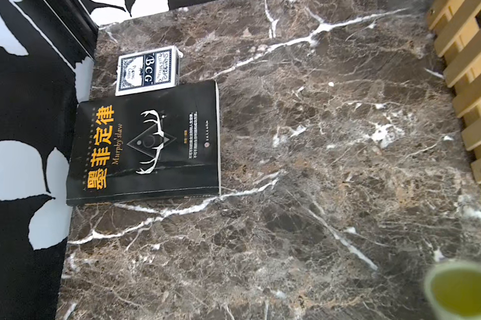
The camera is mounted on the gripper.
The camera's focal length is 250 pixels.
width of the black paperback book in scene - 15 cm.
depth to the black paperback book - 33 cm.
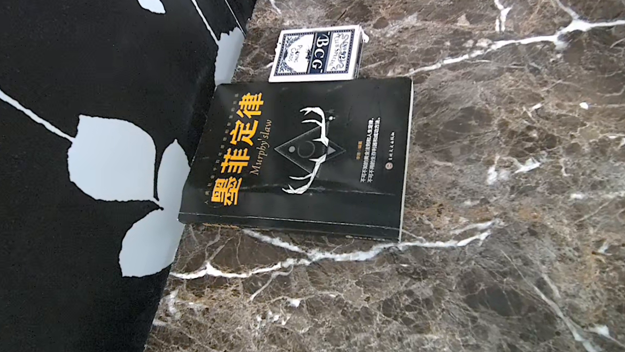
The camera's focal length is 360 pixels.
depth to the black paperback book - 33 cm.
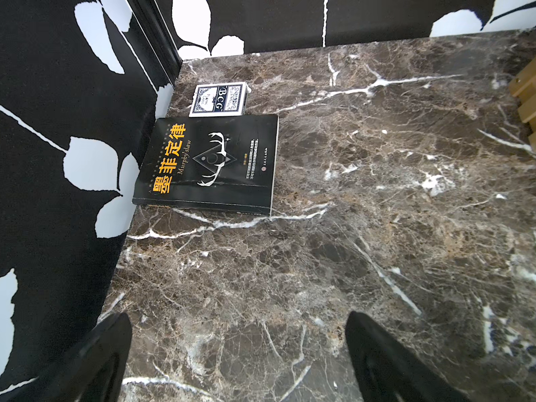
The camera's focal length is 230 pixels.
depth to the black paperback book - 34 cm.
